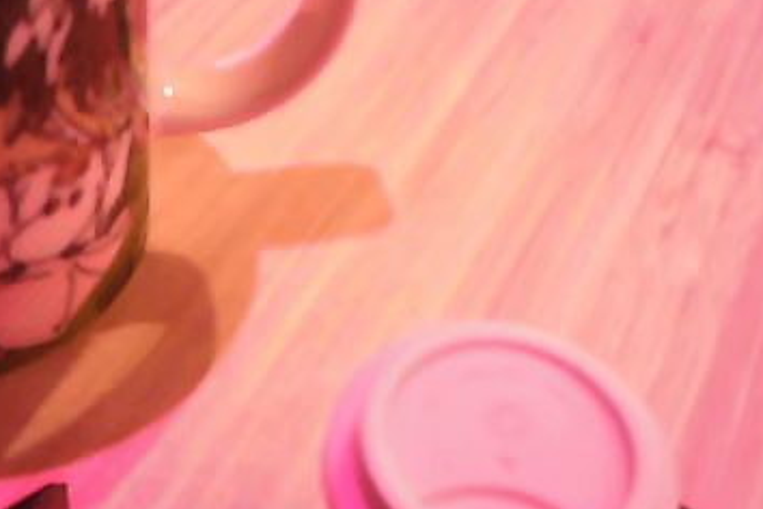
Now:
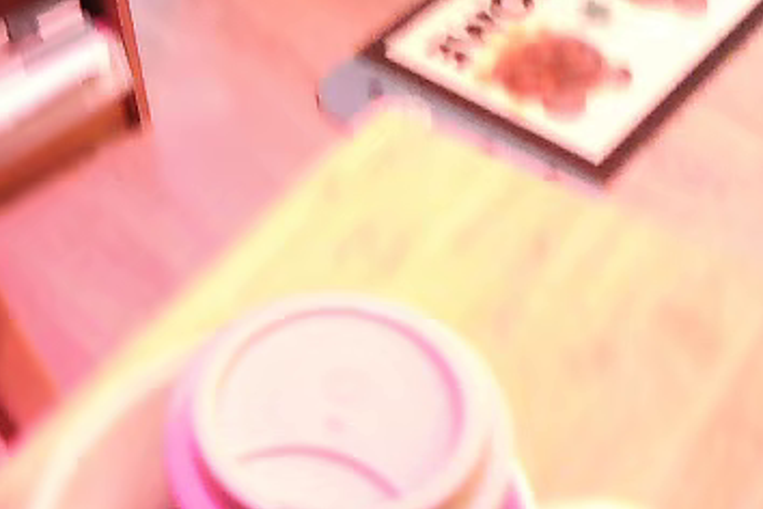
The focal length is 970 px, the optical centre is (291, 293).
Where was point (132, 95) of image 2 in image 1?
out of view
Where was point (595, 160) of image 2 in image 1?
hidden
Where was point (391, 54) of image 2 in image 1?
out of view
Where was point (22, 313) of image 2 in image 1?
out of view
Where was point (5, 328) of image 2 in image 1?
out of view
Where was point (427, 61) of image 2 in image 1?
out of view
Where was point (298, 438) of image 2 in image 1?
moved
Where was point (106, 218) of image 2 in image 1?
out of view
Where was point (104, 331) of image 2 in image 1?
out of view
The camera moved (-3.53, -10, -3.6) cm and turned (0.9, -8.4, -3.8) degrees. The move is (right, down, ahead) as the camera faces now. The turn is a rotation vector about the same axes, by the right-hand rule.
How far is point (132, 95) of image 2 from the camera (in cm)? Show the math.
Same point in image 1: out of view, so can't triangulate
Depth by eye: about 133.6 cm
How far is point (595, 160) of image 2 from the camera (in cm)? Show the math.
Same point in image 1: hidden, so can't triangulate
Depth by eye: about 131.2 cm
